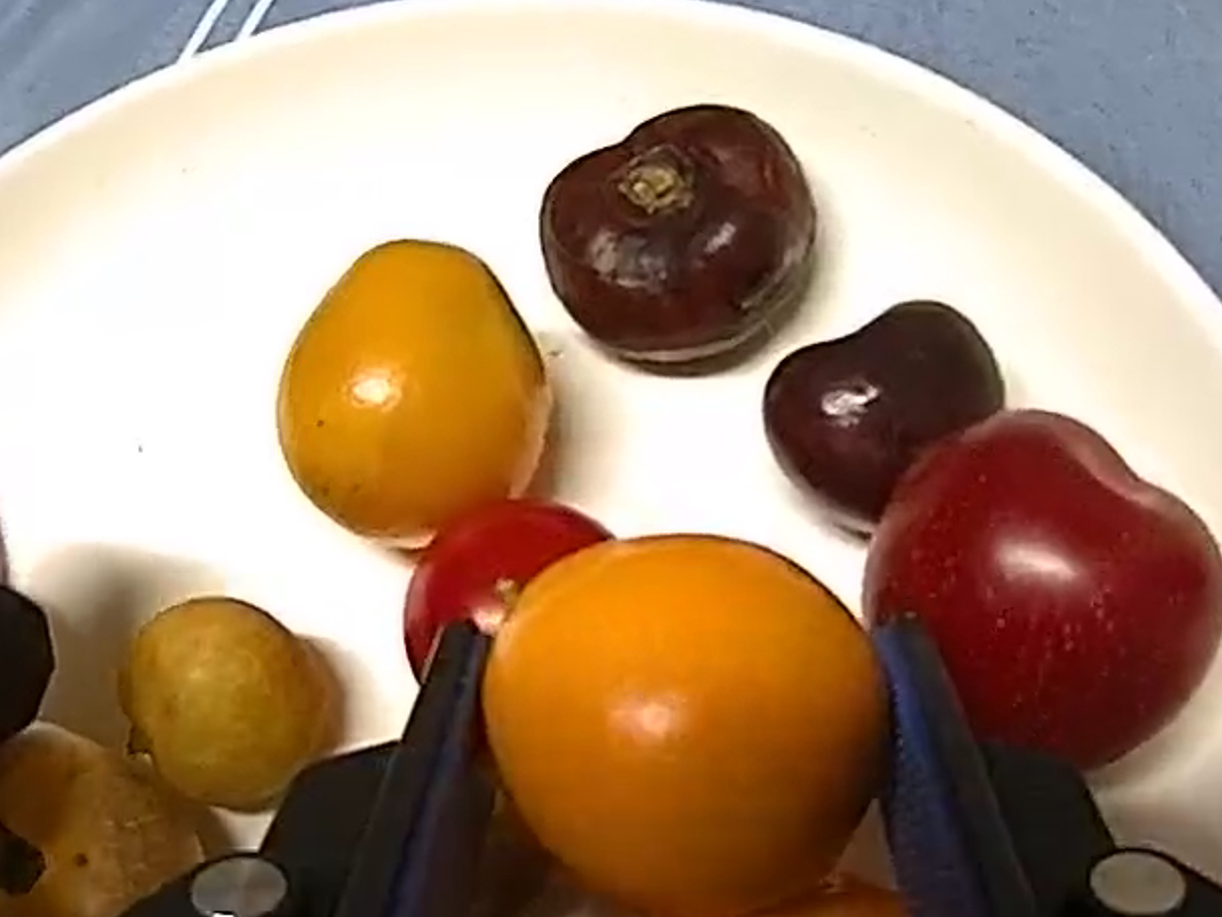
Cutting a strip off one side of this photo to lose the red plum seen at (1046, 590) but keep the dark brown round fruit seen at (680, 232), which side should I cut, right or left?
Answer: right
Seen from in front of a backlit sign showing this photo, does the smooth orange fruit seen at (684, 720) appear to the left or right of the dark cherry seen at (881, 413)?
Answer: left
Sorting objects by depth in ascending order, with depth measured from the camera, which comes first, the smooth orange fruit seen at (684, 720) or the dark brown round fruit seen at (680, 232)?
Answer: the smooth orange fruit
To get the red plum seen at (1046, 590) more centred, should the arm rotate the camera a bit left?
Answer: no
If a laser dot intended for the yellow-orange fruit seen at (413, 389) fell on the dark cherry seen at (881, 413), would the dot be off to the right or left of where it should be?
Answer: right
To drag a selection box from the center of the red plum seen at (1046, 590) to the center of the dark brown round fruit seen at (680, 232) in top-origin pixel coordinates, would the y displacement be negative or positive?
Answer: negative
